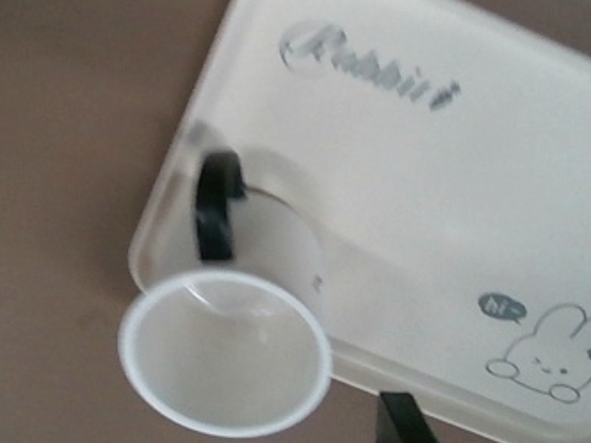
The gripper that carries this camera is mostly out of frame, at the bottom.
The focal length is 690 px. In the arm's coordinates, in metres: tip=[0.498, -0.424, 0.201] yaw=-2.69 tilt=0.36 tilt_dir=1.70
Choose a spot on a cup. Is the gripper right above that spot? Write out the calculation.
Cup: at (228, 347)
Going straight down, the gripper lands at: (242, 121)
Error right in the image ≈ -0.005 m
Error up in the image ≈ -0.121 m
Image right, in the arm's axes = (cos(yaw), sin(yaw)) = (cos(-2.69), sin(-2.69)) = (-0.900, -0.436)
Image up, in the arm's axes = (-sin(yaw), cos(yaw)) = (0.436, -0.900)
Move = error right × image right + error up × image up = -0.005 × (-0.900, -0.436) + (-0.121) × (0.436, -0.900) = (-0.048, 0.111) m
Goal = tip + move = (0.498, -0.424) + (-0.048, 0.111) = (0.450, -0.313) m
Length of the move = √((-0.048)² + 0.111²) = 0.121 m
Lined up (within 0.02 m)? 0.121 ≥ 0.02, so no
